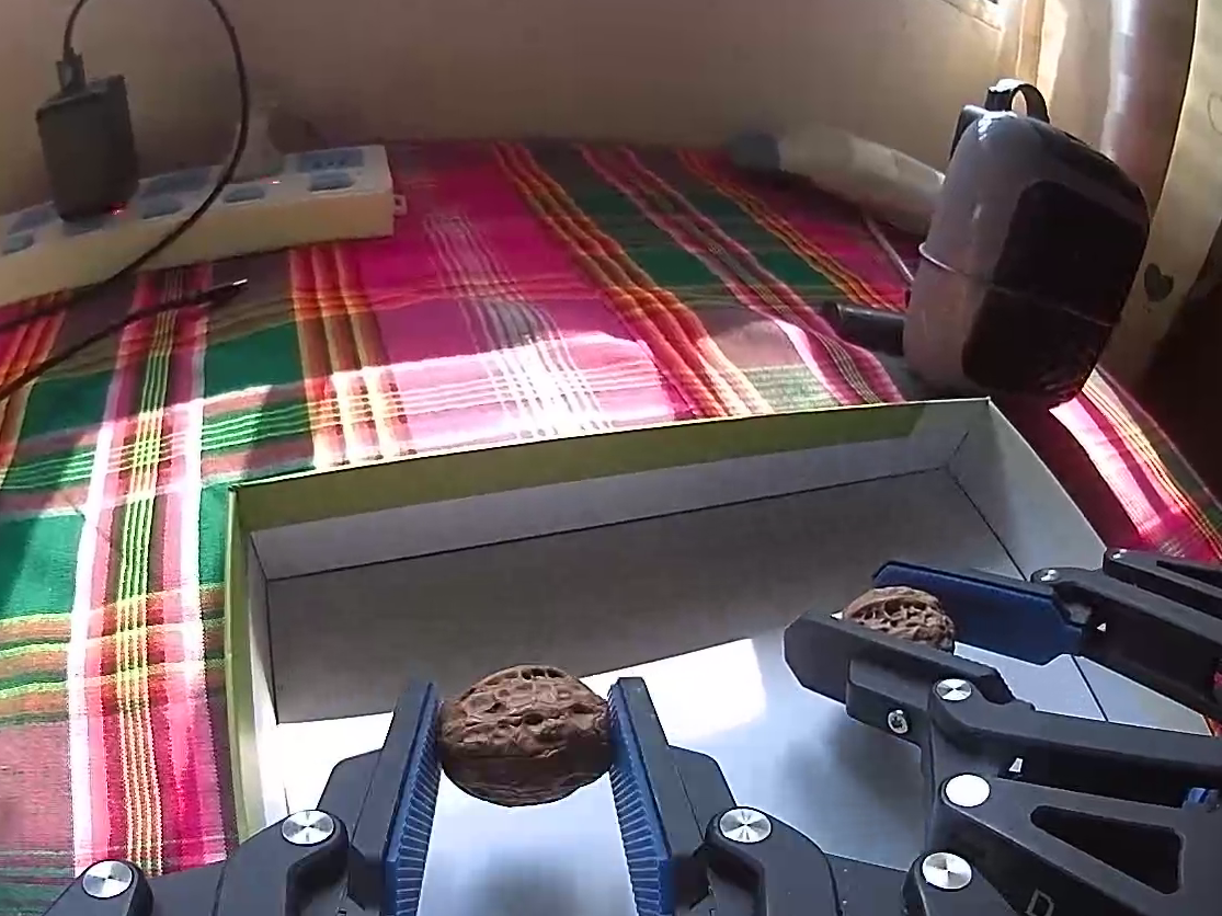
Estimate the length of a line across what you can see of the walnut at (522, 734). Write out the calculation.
Real size ≈ 2.3 cm
Endpoints: (516, 667), (530, 805)
Apparent size = √((530 − 516)² + (805 − 667)²) = 139 px
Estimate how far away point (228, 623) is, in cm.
11.7
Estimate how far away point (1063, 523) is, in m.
0.169
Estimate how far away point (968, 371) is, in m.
0.234
